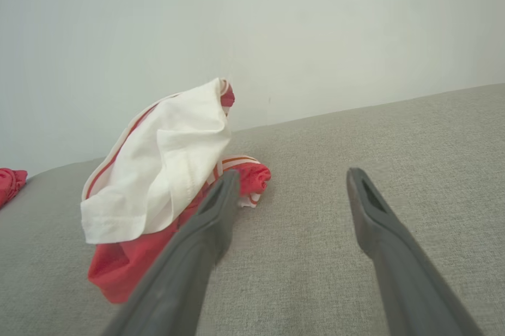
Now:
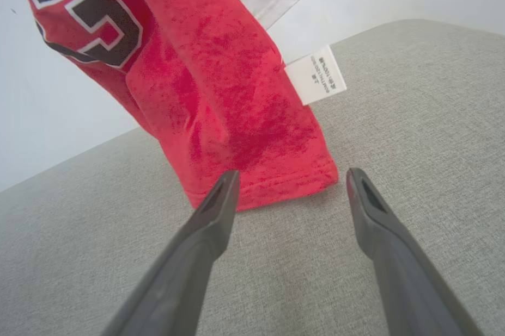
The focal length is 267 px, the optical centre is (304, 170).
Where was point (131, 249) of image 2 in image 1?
[238, 276]
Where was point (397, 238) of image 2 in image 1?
on the gripper
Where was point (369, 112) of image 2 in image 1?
out of view
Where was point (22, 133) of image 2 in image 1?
[133, 113]
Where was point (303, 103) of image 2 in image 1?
moved
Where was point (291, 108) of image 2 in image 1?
moved
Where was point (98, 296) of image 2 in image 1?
[202, 318]
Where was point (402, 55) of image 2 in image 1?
out of view
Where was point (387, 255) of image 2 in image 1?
on the gripper
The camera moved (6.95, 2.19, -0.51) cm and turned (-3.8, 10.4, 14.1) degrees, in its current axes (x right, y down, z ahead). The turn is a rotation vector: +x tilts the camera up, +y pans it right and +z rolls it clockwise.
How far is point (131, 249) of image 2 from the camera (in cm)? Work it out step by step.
Same point in image 1: (238, 276)
Lens distortion: small
With the camera's turn undone = (238, 276) rotated by (3.8, -10.4, -14.1) degrees = (214, 280)
Disparity in x = 214 - 131 = 83 px
Pixels from centre = 214 - 304 = -90 px
Depth = (focal length · move right - pixels from centre · move ahead) / disparity = (267 · 6.95 - (-90) · (-0.51)) / 83 = (1855.65 - 45.9) / 83 = 1809.75 / 83 = 21.8 cm
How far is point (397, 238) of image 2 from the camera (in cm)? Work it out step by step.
Same point in image 1: it moves with the camera, so can't triangulate
Estimated depth ≈ 7.5 cm
